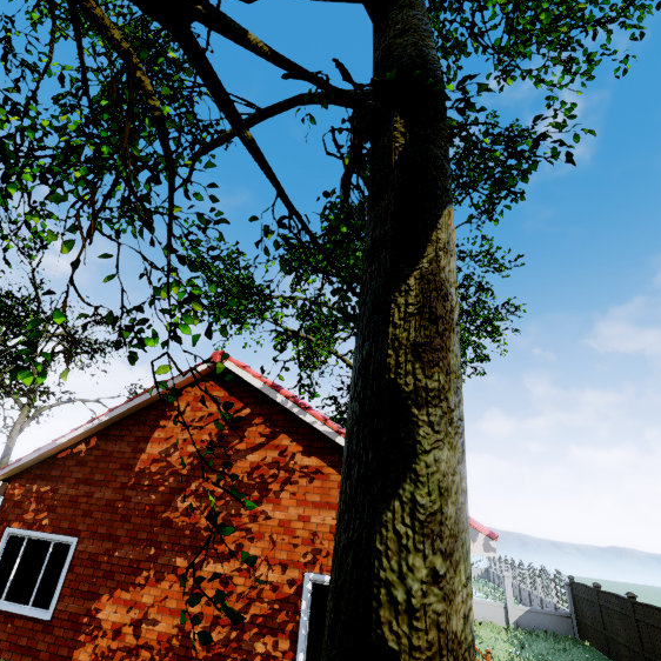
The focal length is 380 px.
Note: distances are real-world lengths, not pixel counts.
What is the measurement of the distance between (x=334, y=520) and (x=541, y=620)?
19738 millimetres

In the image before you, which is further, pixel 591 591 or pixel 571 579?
pixel 571 579

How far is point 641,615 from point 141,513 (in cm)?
1679

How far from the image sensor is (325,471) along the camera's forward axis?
743cm

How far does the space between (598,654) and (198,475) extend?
1936cm

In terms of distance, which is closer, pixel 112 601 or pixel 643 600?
pixel 112 601

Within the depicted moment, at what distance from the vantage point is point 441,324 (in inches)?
103

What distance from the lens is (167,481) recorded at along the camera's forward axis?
799 cm

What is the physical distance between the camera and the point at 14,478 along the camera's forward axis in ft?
28.9

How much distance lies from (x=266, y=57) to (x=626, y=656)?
21758mm

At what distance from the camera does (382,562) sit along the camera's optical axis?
206cm

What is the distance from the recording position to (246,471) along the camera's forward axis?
775 cm

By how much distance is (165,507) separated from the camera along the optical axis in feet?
25.4

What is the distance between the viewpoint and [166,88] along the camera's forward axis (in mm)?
5909

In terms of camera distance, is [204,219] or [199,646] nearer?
[204,219]

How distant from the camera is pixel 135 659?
662cm

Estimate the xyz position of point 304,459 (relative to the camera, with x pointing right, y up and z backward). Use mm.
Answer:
(-539, -2603, -7618)

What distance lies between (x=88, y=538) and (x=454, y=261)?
9.13m

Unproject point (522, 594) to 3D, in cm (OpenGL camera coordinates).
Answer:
(1449, -1995, -2935)

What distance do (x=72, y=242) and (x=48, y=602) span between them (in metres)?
8.78

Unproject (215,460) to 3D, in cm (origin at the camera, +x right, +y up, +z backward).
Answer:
(-245, -278, -798)

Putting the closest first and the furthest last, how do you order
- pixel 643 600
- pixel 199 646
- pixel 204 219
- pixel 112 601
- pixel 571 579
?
1. pixel 204 219
2. pixel 199 646
3. pixel 112 601
4. pixel 571 579
5. pixel 643 600

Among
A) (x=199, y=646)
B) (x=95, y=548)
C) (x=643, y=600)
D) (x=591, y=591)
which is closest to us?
(x=199, y=646)
